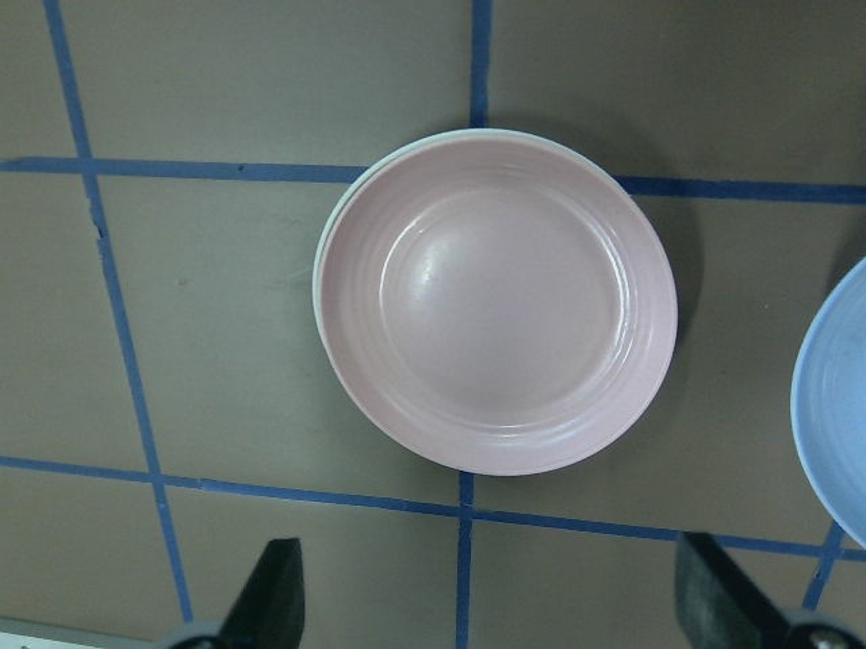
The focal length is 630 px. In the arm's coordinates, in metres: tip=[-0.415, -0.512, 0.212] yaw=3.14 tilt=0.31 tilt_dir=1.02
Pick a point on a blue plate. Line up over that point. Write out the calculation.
Blue plate: at (828, 391)
Where the gripper would land: (522, 282)
Error right in the picture ~ 0.177 m
Error up in the picture ~ -0.060 m
Picture right, in the arm's axes = (cos(yaw), sin(yaw)) = (cos(3.14), sin(3.14)) = (-1.000, 0.002)
Picture up, in the arm's axes = (-sin(yaw), cos(yaw)) = (-0.002, -1.000)
Move = error right * picture right + error up * picture up = 0.177 * (-1.000, 0.002) + (-0.060) * (-0.002, -1.000) = (-0.177, 0.060) m
Goal = tip + move = (-0.415, -0.512) + (-0.177, 0.060) = (-0.592, -0.452) m
Distance to move = sqrt((-0.177)**2 + 0.060**2) = 0.187 m
Lined up to begin with (within 0.02 m)? 0.187 >= 0.02, so no
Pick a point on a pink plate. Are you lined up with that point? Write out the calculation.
Pink plate: at (494, 298)
Where the gripper would land: (522, 282)
Error right in the picture ~ -0.016 m
Error up in the picture ~ -0.010 m
Picture right, in the arm's axes = (cos(yaw), sin(yaw)) = (cos(3.14), sin(3.14)) = (-1.000, 0.002)
Picture up, in the arm's axes = (-sin(yaw), cos(yaw)) = (-0.002, -1.000)
Move = error right * picture right + error up * picture up = -0.016 * (-1.000, 0.002) + (-0.010) * (-0.002, -1.000) = (0.016, 0.010) m
Goal = tip + move = (-0.415, -0.512) + (0.016, 0.010) = (-0.399, -0.502) m
Distance to move = sqrt(0.016**2 + 0.010**2) = 0.019 m
Lined up (within 0.02 m)? 0.019 < 0.02, so yes
